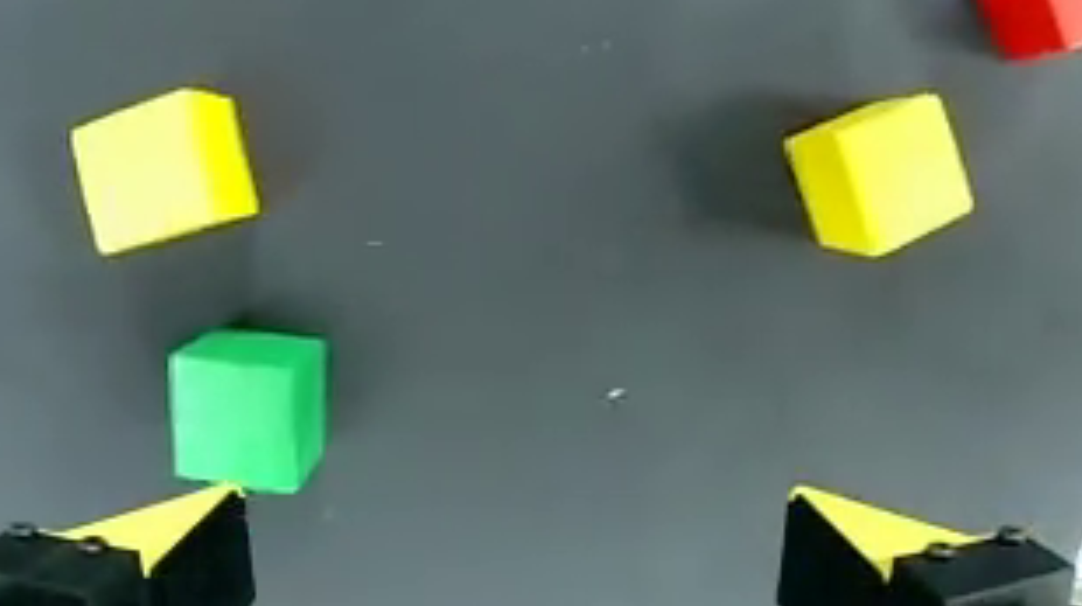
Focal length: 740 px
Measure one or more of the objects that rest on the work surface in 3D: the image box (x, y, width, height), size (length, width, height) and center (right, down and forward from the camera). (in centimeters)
1. yellow cube: [70, 88, 189, 168], [3.7, 3.1, 2.8], [-8.5, -2.9, 15.5] cm
2. green cube: [168, 329, 158, 165], [3.3, 3.2, 2.8], [-6.8, 2.5, 16.5] cm
3. yellow cube: [784, 95, 189, 164], [3.4, 3.2, 3.0], [8.2, -3.1, 16.6] cm

